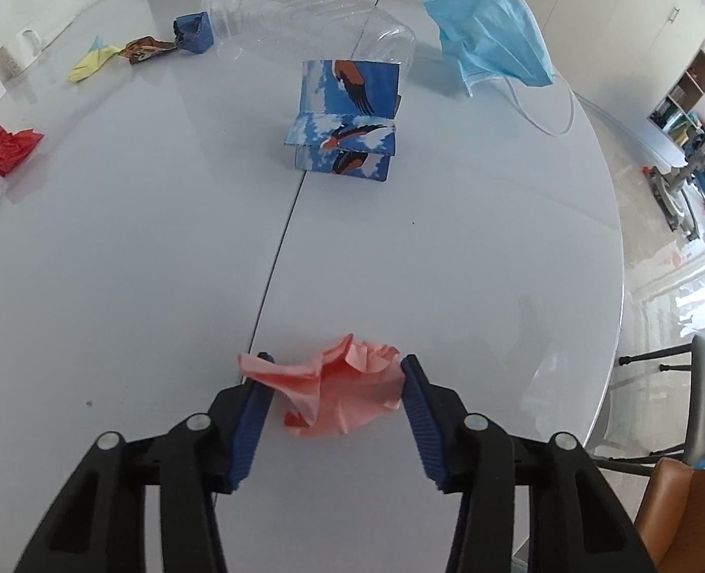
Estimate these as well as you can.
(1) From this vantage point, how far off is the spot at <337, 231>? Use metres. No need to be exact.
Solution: About 0.15 metres.
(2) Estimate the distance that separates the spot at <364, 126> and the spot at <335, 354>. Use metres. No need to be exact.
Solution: My estimate is 0.10 metres.
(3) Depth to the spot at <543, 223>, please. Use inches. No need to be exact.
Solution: I'd estimate 6 inches.
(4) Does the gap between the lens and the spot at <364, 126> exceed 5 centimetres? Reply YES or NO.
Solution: YES
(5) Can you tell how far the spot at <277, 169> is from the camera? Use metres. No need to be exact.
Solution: Looks like 0.16 metres.
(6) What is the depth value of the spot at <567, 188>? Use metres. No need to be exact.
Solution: I'd estimate 0.18 metres.
